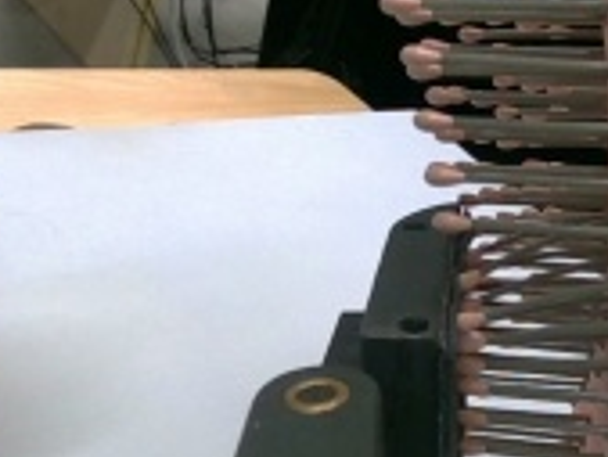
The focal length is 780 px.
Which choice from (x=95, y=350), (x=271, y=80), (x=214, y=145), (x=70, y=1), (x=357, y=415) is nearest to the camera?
(x=357, y=415)

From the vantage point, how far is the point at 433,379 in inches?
3.10

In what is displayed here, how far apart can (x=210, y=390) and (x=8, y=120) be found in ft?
0.736

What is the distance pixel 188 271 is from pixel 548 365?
28.8cm

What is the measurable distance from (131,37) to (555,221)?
170.5 centimetres

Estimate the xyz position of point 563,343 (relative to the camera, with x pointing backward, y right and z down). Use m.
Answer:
(-0.089, 0.031, 0.014)

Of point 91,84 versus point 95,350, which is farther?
point 91,84

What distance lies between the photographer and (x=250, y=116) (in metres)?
0.539

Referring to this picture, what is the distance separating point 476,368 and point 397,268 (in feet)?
0.050

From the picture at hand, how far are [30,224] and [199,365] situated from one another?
10.2cm

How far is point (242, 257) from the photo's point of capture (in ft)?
1.254

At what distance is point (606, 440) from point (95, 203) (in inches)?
13.05

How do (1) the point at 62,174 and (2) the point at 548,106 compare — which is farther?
(1) the point at 62,174

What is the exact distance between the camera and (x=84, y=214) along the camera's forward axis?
0.379 meters

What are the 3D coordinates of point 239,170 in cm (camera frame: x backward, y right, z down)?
(-44.7, -3.3, -3.2)

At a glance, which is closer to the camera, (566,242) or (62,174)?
(566,242)

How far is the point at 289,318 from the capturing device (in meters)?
0.355

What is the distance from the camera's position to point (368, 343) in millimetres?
80

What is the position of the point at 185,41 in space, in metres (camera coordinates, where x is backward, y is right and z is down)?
(-1.874, -0.257, -0.426)

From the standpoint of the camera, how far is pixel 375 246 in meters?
0.420

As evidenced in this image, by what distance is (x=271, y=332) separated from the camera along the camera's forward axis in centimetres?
34.5

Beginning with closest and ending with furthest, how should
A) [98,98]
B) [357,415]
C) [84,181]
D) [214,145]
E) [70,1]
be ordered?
[357,415] → [84,181] → [214,145] → [98,98] → [70,1]

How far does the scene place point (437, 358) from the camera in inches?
3.08
